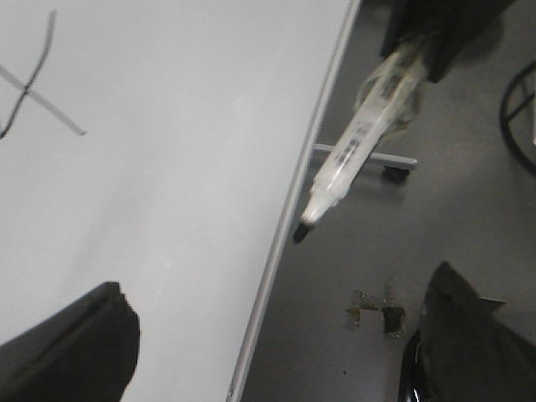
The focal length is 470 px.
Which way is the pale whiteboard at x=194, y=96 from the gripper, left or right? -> left
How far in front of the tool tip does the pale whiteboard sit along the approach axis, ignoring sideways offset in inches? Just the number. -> 13.0
